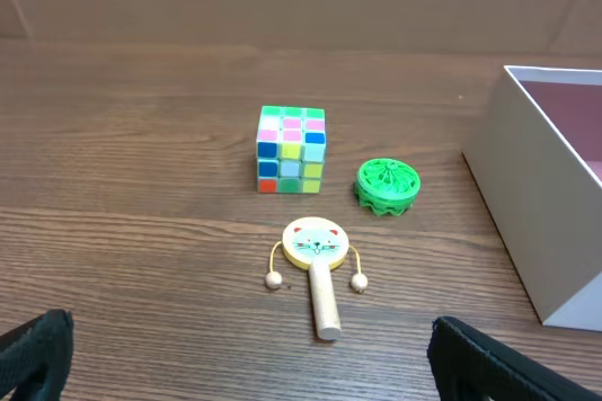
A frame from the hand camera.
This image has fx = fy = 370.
Could you check whether the gripper is right or left of the small cat-face rattle drum in this image?
Answer:
left
vertically in the picture, does the small cat-face rattle drum go down or up to reach the pastel puzzle cube near column 291, row 141?
Answer:
up
The small cat-face rattle drum stays where it is. Does the green round toy need to move up or down in the image to get there?
Answer:
down
So in this frame, is the green round toy off to the right or the left of the gripper?
Answer:
right
